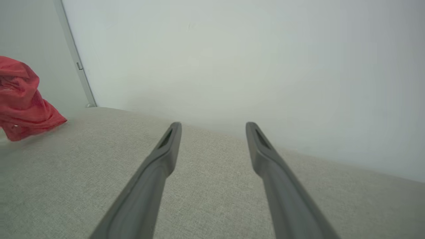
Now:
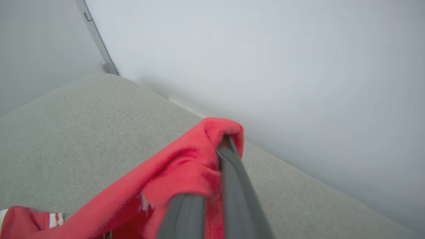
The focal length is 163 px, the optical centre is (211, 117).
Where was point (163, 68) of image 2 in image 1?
[150, 100]
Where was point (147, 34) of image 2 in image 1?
[137, 73]
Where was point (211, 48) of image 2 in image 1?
[191, 75]
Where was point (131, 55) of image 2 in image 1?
[120, 94]
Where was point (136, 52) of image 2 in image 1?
[125, 90]
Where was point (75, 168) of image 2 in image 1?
[90, 157]
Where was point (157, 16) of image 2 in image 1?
[147, 59]
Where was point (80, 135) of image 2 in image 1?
[89, 139]
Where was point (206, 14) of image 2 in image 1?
[186, 52]
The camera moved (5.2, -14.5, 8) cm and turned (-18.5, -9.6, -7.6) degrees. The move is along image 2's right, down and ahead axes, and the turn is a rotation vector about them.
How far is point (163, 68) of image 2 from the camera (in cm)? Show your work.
Match in image 1: (150, 100)
Lens distortion: small
Without the rotation = (150, 100) rotated by (18.5, 9.6, 7.6) degrees = (182, 38)
Shift in y = 38 - 68 = -30 px
Pixels from centre = 38 - 117 = -79 px
Depth = (focal length * move down - pixels from centre * move ahead) / shift = (163 * (-14.5) - (-79) * 8) / (-30) = (-2363.5 - (-632)) / (-30) = -1731.5 / (-30) = 57.7 cm
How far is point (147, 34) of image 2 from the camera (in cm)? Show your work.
Match in image 1: (137, 73)
Lens distortion: small
Without the rotation = (137, 73) rotated by (18.5, 9.6, 7.6) degrees = (170, 5)
Shift in y = 5 - 34 = -29 px
Pixels from centre = 5 - 117 = -112 px
Depth = (focal length * move down - pixels from centre * move ahead) / shift = (163 * (-14.5) - (-112) * 8) / (-29) = (-2363.5 - (-896)) / (-29) = -1467.5 / (-29) = 50.6 cm
